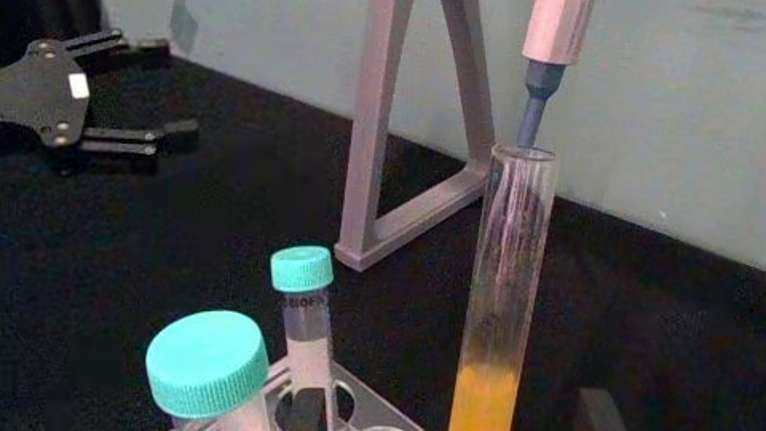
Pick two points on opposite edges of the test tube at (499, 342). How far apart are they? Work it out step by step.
Actual span ~ 1.7 cm
Edge pixels: (464, 337), (524, 347)
Span in the image = sqrt((524 - 464)**2 + (347 - 337)**2) = 61 px
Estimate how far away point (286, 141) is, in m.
0.60
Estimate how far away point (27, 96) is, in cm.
33.4
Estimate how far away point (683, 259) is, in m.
0.43
